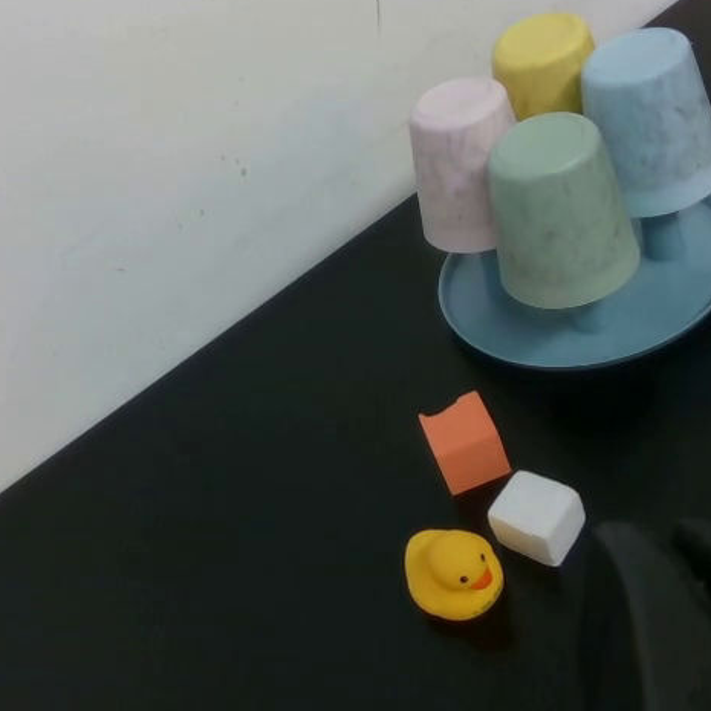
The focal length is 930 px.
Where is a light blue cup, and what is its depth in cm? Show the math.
Position in the image: (656, 123)
Opposite edges: (624, 36), (679, 209)
Size in the image = √((679 − 624)² + (209 − 36)²) = 182 px
Physical size ≈ 9.8 cm
Distance from the camera = focal length × physical size ÷ size in the image = 930 × 9.8 ÷ 182 = 50.1 cm
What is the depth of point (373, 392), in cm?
58.9
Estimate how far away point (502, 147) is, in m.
0.476
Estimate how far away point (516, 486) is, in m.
0.459
